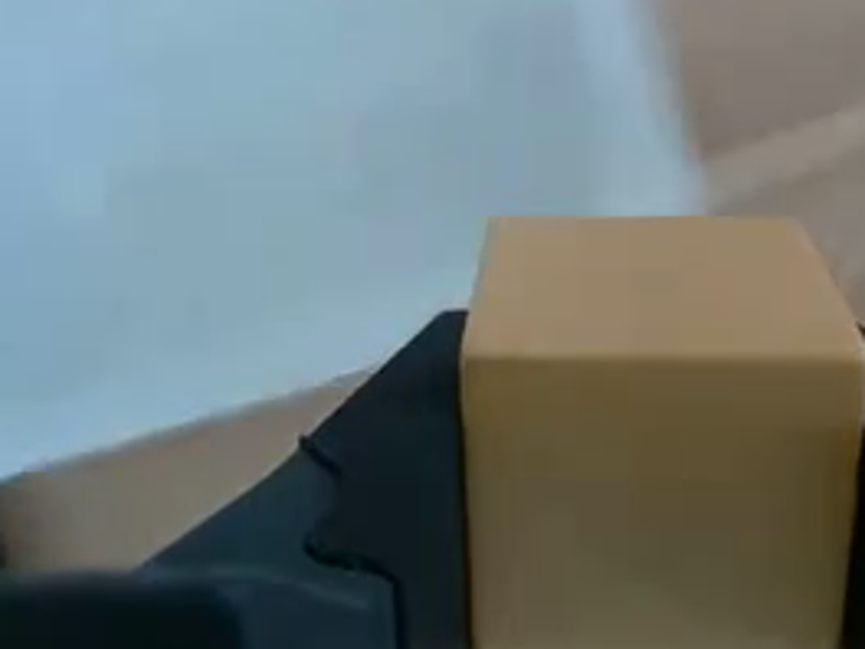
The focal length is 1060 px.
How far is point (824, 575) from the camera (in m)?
0.09
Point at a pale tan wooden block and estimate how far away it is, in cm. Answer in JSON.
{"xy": [666, 352], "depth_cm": 8.2}
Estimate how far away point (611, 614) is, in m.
0.09
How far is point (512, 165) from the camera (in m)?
0.26
